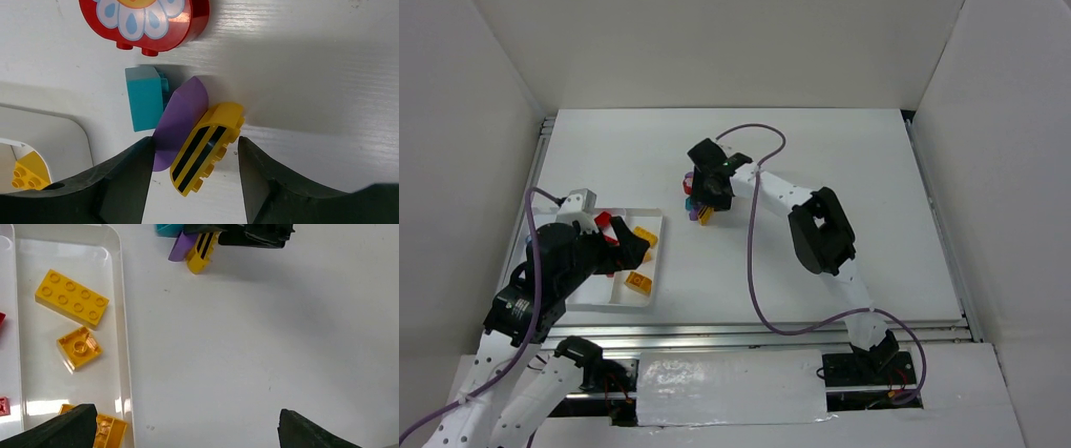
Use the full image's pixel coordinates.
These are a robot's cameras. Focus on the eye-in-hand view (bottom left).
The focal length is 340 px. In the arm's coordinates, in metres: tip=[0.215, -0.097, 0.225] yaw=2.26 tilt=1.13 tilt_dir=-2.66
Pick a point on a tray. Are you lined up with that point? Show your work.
Tray: pixel (123, 339)
Where the gripper would land, going straight down: (113, 429)
Error right in the picture ≈ 0.007 m
Error up in the picture ≈ 0.092 m
Picture right, in the arm's axes = (cos(yaw), sin(yaw)) = (cos(2.26), sin(2.26)) = (-0.636, 0.772)
Picture up, in the arm's axes = (-sin(yaw), cos(yaw)) = (-0.772, -0.636)
Move = error right × picture right + error up × picture up = 0.007 × (-0.636, 0.772) + 0.092 × (-0.772, -0.636) = (-0.075, -0.053) m
Target = tip + move = (0.215, -0.097) + (-0.075, -0.053) = (0.140, -0.150) m
Distance to move = √((-0.075)² + (-0.053)²) = 0.092 m
Lined up (within 0.02 m)? 0.092 ≥ 0.02, so no
